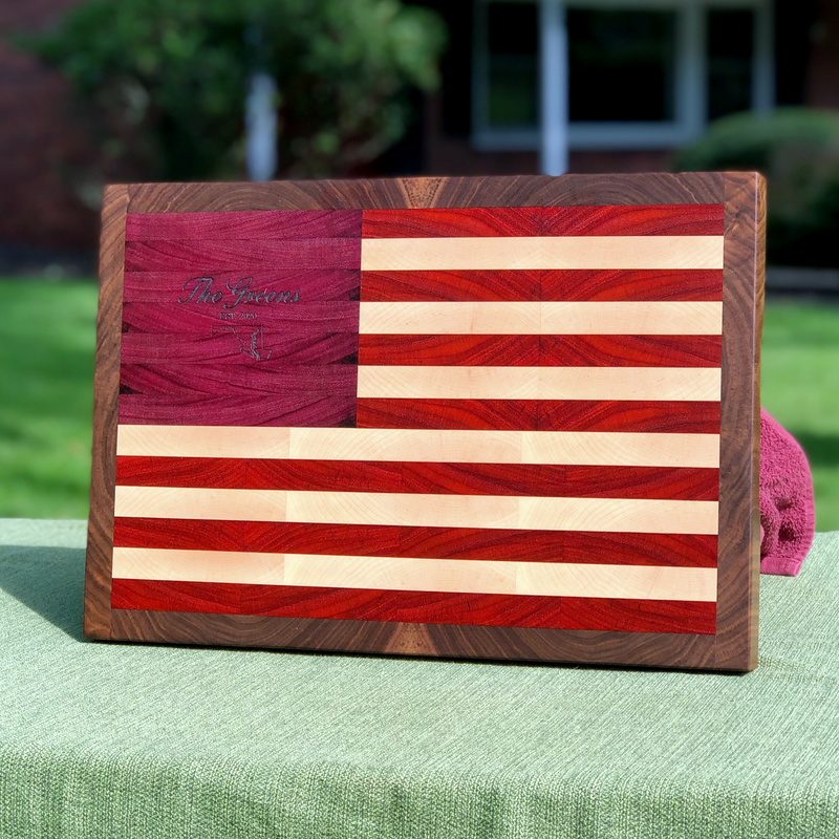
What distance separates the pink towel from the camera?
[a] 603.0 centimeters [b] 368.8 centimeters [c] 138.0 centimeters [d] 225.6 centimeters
c
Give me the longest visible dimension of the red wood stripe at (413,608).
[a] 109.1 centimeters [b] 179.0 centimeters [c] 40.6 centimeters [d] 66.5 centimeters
c
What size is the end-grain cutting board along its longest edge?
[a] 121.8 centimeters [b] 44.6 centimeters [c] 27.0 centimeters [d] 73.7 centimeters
b
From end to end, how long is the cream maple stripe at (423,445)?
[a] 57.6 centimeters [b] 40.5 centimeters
b
